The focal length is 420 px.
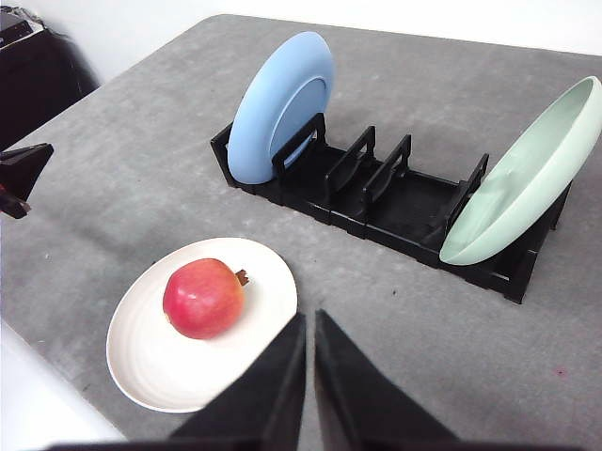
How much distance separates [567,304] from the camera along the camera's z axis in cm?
40.6

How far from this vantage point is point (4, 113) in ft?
4.692

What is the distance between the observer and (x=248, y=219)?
55.9 centimetres

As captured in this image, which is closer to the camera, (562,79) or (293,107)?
(293,107)

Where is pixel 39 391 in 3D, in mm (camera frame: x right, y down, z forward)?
(-279, 174, 441)

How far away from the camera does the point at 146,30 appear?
1.252 meters

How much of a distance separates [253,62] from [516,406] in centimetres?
74.0

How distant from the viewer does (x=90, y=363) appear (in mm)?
454

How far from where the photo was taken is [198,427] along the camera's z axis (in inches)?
2.73

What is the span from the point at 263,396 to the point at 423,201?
0.465 m

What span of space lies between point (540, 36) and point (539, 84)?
113 millimetres

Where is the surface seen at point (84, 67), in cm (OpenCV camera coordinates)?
(-85.1, -59.4, 161.6)

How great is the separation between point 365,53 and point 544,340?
0.600 meters

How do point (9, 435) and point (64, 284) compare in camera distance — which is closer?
point (9, 435)

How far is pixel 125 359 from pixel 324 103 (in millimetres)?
381

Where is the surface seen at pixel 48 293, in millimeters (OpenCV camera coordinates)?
(-323, 86, 530)

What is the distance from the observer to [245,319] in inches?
17.86

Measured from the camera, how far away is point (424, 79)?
70.4 centimetres

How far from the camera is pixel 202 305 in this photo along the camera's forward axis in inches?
16.01

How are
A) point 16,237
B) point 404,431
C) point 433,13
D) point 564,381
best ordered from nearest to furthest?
point 404,431 → point 564,381 → point 16,237 → point 433,13

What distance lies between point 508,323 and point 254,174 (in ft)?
1.038

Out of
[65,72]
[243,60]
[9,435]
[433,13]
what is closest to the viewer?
[9,435]

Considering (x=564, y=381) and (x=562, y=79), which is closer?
(x=564, y=381)
